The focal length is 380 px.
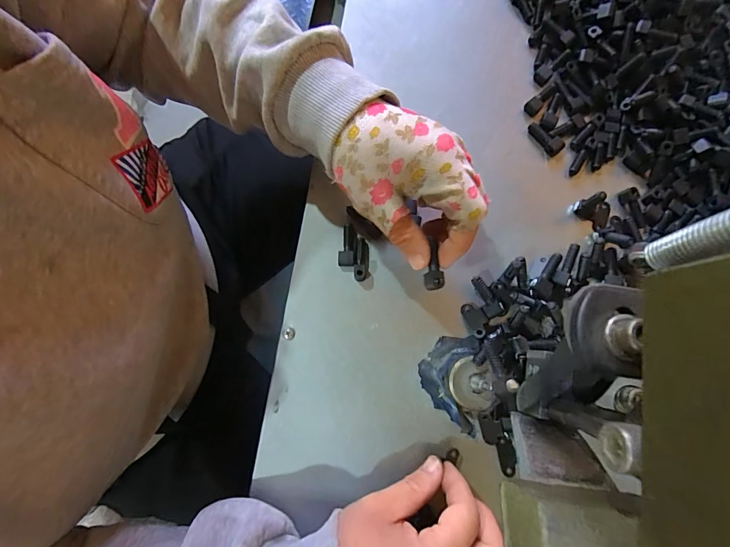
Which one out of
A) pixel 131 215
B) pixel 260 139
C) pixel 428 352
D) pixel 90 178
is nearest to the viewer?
pixel 90 178

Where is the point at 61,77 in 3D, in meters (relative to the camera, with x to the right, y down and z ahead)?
(-0.158, -0.102, 0.199)

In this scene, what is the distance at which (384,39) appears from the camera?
1.189 feet

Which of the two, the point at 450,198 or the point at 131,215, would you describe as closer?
the point at 450,198

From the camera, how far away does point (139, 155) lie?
27.0 centimetres

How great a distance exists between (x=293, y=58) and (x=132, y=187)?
13.7 centimetres

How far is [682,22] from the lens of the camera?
33.3 centimetres

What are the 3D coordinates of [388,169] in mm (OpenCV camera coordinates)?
(14, -61, 222)

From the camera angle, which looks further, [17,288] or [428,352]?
[428,352]

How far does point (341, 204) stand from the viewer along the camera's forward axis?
1.070 ft

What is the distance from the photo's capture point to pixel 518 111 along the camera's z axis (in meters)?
0.347

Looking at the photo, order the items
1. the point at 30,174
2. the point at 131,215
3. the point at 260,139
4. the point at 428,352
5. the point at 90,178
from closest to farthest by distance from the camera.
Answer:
the point at 30,174 → the point at 90,178 → the point at 131,215 → the point at 428,352 → the point at 260,139

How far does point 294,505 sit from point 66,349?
0.605 feet

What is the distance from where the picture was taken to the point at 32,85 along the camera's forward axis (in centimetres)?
19.0

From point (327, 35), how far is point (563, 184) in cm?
23.8

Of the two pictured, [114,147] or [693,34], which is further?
[693,34]

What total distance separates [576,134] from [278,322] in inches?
19.21

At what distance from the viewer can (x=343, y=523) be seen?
0.231 metres

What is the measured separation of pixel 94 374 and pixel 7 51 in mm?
175

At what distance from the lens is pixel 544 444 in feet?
0.553

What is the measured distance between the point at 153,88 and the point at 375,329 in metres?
0.256

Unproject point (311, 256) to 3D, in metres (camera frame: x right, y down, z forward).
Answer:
(-0.045, -0.014, 0.319)

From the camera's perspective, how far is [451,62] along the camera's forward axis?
358mm
